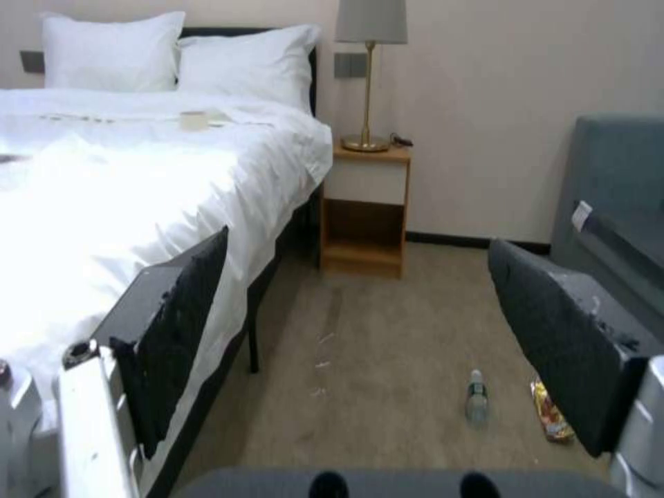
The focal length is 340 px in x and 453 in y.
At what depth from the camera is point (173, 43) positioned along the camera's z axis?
1777 millimetres

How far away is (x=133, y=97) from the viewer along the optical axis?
1388mm

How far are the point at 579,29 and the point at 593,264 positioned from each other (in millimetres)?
859

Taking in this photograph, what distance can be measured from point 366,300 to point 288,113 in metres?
0.680

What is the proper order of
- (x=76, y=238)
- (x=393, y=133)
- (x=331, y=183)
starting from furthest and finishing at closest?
(x=393, y=133), (x=331, y=183), (x=76, y=238)

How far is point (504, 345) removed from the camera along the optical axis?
1.284 metres

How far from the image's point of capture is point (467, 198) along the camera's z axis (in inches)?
74.57

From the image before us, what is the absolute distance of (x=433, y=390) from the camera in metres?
1.097

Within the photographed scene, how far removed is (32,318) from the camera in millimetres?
307

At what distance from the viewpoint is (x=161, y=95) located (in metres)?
1.388

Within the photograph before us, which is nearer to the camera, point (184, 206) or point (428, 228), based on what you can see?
point (184, 206)

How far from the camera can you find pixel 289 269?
171.3cm

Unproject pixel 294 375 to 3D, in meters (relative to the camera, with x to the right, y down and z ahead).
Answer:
(-0.116, 0.320, 1.134)

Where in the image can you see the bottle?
(476, 404)

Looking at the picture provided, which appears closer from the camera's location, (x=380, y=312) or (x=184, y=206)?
(x=184, y=206)

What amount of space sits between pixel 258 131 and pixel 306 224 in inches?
39.86

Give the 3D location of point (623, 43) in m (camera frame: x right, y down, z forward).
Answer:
(1.393, -0.726, 1.591)

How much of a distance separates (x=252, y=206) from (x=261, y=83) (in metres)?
0.958
